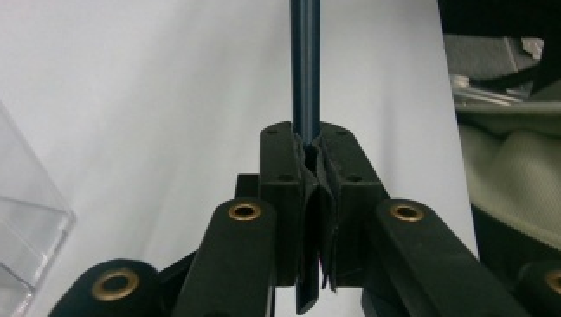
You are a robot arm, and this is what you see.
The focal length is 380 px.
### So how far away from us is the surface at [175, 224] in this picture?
7.7 in

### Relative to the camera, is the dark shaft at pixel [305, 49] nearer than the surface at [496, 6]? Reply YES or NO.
YES

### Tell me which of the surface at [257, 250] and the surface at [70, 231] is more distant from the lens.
The surface at [70, 231]

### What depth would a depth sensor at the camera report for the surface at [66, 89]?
9.7 in

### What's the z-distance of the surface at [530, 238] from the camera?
9.4 in

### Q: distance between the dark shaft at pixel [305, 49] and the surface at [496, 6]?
15.4 in

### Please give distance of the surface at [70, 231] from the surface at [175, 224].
2.1 in

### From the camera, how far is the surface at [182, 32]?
11.7 in

